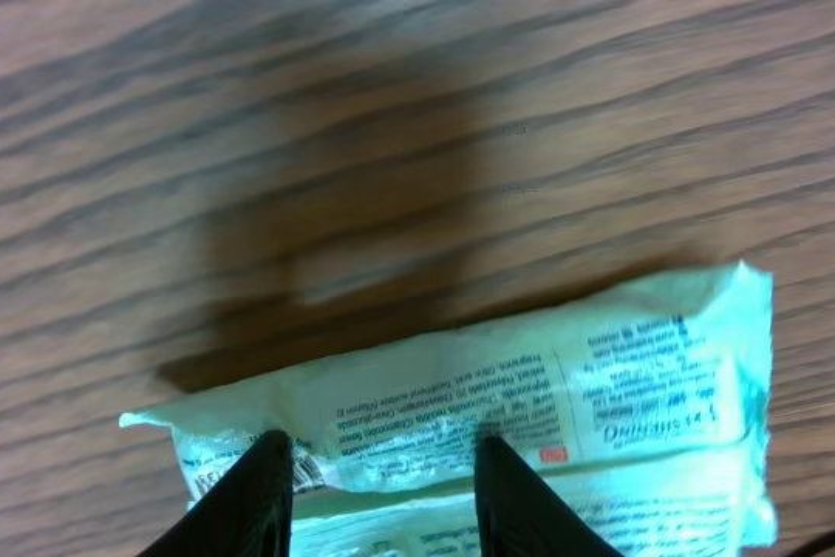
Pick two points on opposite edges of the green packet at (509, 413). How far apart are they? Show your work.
Real span ≈ 13.8 cm
Opposite edges: (121, 421), (765, 408)
Apparent span = √((765 − 121)² + (421 − 408)²) = 644 px
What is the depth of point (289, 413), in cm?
10.0
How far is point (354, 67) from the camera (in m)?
0.09
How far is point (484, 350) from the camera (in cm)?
9.9
